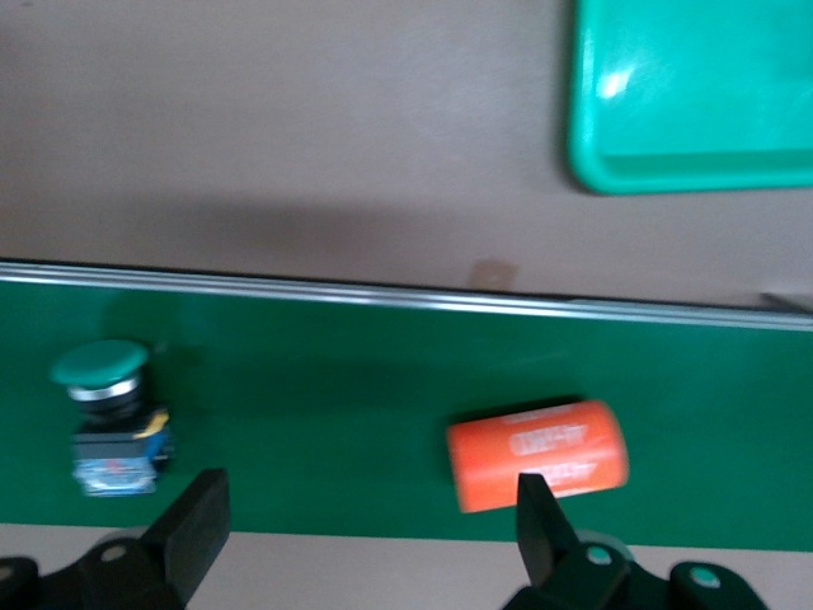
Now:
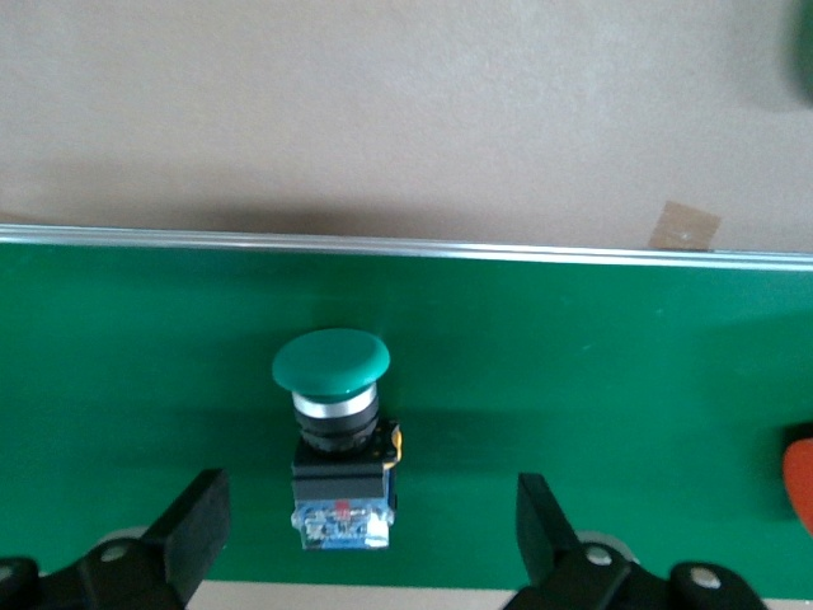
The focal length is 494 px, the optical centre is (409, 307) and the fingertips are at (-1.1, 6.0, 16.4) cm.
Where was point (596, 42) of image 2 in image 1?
[417, 140]
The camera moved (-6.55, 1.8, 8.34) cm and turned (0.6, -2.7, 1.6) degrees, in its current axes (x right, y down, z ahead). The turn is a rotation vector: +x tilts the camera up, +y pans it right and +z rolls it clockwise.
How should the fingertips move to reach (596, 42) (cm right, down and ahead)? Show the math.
Same point in image 1: (417, 140)
Lens distortion: small
Corrected for the turn = (417, 140) rotated by (-0.6, 2.7, -1.6) degrees = (436, 145)
Shift in x = 436 − 596 = -160 px
Pixels from centre = 436 − 409 = 27 px
Depth = (focal length × move right − pixels from centre × move ahead) / shift = (494 × (-6.55) − 27 × 8.34) / (-160) = (-3235.7 − 225.18) / (-160) = -3460.88 / (-160) = 21.6 cm
Right of the camera ≈ 8.3 cm
Down from the camera ≈ -11.7 cm
From the fingertips = (right, down, depth) − fingertips = (8.3, -11.7, 21.6) − (-1.1, 6.0, 16.4) = (9.4, -17.7, 5.2) cm
Between the fingers? no
